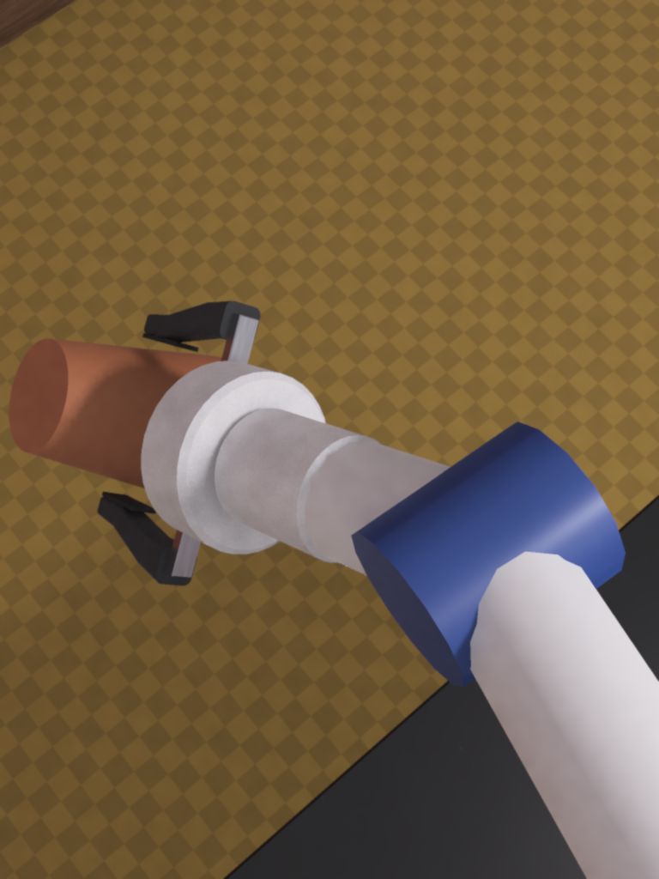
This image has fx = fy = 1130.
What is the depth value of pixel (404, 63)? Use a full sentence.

The camera is separated from pixel (404, 63) by 6.8 ft.

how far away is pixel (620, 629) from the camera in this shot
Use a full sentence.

The scene depth at pixel (620, 629) is 1.2 ft.

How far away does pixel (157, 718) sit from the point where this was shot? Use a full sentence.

The depth of pixel (157, 718) is 5.5 ft.

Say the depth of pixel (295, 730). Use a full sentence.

In this image, the depth of pixel (295, 730) is roughly 5.5 ft.

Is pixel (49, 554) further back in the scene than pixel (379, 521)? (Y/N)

Y

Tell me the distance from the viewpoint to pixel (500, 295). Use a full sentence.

The image puts pixel (500, 295) at a depth of 6.3 ft.

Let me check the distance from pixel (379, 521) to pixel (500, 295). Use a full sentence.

The segment joining pixel (379, 521) and pixel (500, 295) has a length of 5.2 ft.

